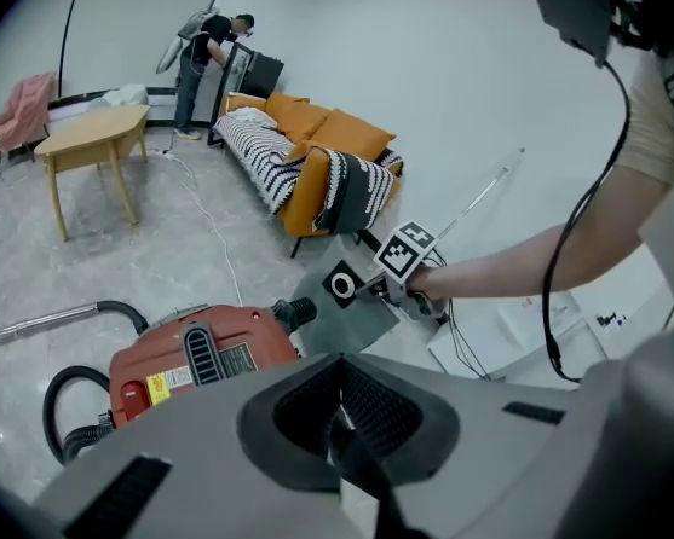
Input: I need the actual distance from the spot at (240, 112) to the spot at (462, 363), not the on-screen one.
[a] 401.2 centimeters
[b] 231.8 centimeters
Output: b
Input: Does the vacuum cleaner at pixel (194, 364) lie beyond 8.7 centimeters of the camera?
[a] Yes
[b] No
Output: a
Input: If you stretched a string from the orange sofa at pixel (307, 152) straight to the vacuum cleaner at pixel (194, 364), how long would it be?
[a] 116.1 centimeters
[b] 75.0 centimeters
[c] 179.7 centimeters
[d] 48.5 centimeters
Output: b
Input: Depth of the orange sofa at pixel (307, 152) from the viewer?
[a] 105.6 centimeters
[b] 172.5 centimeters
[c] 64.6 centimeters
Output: c
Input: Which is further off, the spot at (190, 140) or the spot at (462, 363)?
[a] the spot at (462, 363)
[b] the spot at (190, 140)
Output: b
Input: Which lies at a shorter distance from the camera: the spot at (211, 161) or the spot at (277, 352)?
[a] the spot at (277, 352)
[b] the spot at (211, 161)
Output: a
